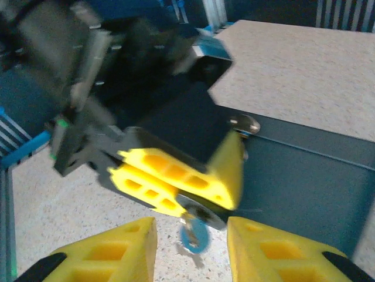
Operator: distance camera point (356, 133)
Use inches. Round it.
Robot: around 12 inches
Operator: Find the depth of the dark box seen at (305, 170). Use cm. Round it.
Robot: around 13 centimeters
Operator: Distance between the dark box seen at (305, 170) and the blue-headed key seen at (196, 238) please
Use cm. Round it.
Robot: around 7 centimeters
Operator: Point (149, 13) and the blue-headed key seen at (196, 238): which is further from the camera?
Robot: the blue-headed key seen at (196, 238)
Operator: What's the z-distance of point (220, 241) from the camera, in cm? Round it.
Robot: around 26 centimeters
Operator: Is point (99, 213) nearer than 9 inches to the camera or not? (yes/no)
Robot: no
